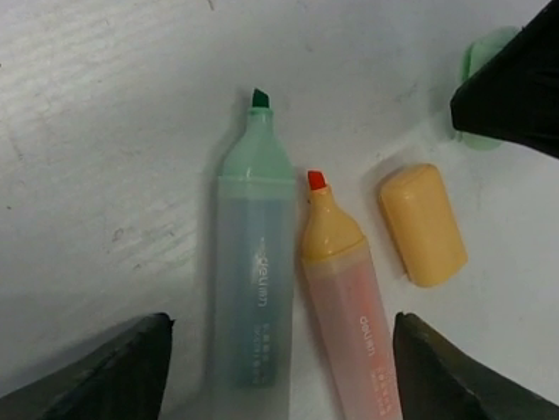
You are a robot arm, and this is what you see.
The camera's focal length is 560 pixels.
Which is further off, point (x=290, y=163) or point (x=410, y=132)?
point (x=410, y=132)
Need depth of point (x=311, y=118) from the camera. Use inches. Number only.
7.1
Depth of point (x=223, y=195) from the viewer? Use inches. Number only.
6.1
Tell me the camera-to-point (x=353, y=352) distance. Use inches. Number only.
6.9
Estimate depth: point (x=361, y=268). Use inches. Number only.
6.8
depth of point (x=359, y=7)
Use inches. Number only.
7.5
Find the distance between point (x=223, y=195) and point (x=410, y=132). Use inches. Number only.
3.3
